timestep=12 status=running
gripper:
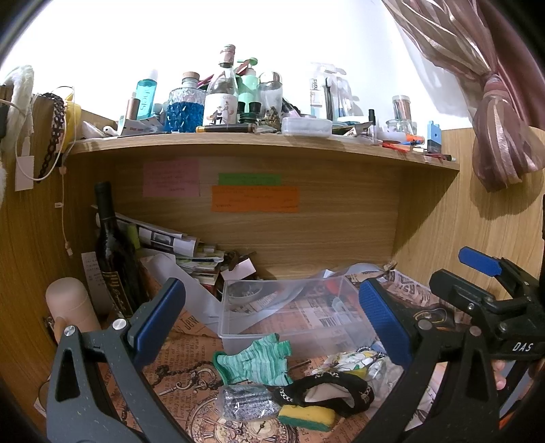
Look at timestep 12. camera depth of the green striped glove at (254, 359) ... 23.4cm
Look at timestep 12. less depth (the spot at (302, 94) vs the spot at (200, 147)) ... the spot at (200, 147)
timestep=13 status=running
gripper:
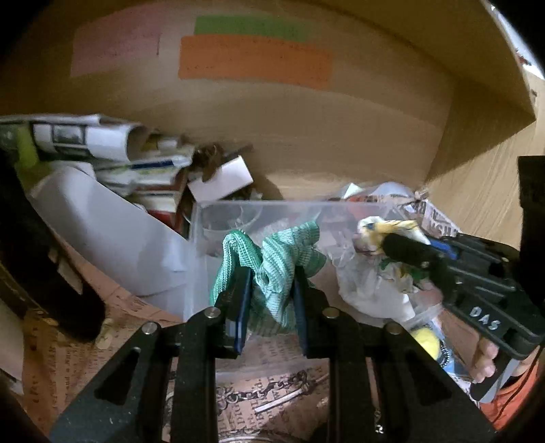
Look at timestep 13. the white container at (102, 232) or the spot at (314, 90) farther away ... the spot at (314, 90)
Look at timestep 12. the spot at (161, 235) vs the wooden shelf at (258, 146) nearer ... the wooden shelf at (258, 146)
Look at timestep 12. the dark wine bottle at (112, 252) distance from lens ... 24.2cm
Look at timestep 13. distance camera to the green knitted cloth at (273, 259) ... 11.1cm
